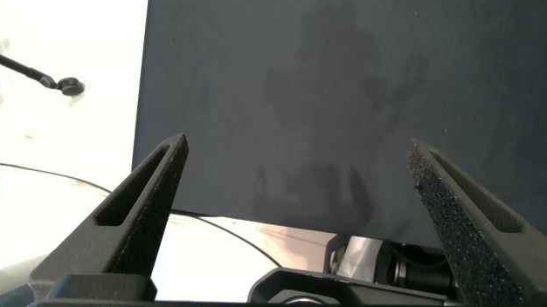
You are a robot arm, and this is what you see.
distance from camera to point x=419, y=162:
0.115 meters
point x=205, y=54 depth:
0.348 meters
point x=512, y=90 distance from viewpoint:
0.294 meters
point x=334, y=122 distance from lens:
0.324 meters
